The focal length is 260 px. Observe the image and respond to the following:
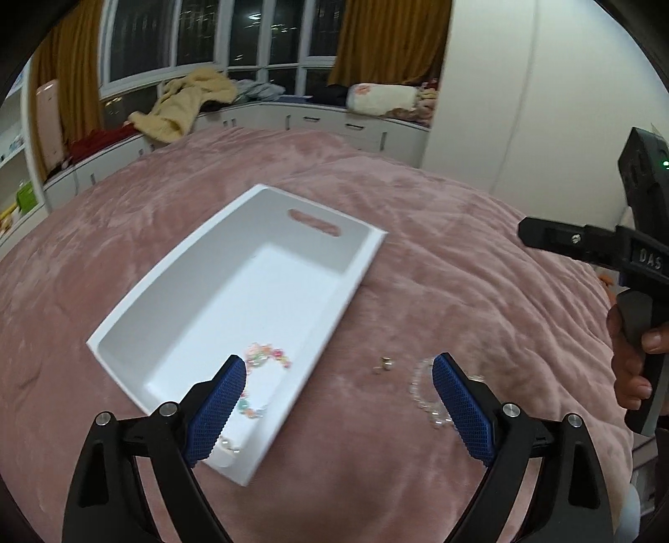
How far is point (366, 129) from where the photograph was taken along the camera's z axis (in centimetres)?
147.2

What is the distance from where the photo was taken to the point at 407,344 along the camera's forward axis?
307mm

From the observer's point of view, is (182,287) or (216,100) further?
(216,100)

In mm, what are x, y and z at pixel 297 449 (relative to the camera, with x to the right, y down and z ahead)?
(-39, 158, 214)

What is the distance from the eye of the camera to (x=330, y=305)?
21.9 centimetres

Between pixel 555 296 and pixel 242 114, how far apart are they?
7.175ft

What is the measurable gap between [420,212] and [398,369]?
381 millimetres

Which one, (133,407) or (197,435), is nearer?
(197,435)

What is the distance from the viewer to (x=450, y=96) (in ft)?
2.815

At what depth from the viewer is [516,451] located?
48 millimetres

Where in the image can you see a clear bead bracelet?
(422,402)

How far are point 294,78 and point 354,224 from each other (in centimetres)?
265.1

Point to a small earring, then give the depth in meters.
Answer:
(384, 364), 0.286 meters

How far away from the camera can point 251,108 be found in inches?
63.85

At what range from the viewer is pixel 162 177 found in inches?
23.18

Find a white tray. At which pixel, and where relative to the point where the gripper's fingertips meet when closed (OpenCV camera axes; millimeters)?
[159,293], offset (-177, -30, 82)

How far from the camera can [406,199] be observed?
0.568 meters

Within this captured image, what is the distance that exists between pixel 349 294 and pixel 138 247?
370mm

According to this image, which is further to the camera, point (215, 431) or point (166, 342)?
point (166, 342)

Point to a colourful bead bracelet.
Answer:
(268, 355)

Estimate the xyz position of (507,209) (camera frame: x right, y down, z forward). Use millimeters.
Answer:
(493, -229, 602)
